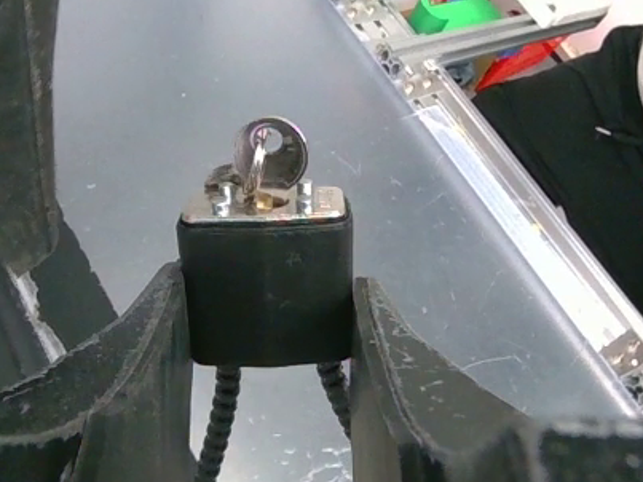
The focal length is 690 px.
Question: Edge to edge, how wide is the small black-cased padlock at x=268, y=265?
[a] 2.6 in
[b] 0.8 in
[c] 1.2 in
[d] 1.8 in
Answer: c

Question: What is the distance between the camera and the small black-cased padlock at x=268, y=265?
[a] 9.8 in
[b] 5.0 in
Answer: b

